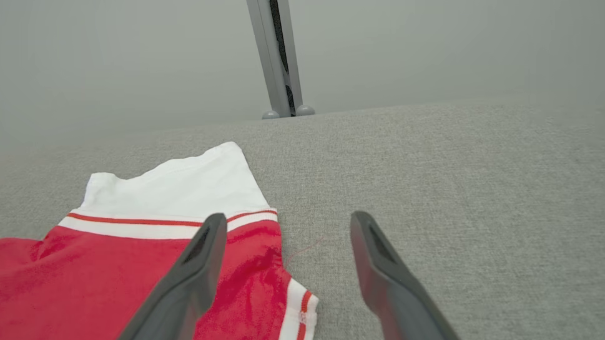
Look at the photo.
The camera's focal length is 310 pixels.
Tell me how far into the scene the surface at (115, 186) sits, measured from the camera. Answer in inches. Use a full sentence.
Seen from the camera, the surface at (115, 186) lies at a depth of 9.9 in.
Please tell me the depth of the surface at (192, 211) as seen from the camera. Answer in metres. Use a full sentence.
The estimated depth of the surface at (192, 211) from the camera is 0.222 m.
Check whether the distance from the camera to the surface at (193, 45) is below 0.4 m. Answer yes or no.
No.
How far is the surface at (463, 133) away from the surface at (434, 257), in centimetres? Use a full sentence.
The vector from the surface at (463, 133) to the surface at (434, 257) has a length of 14.3 cm.
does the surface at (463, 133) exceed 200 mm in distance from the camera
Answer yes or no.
Yes.
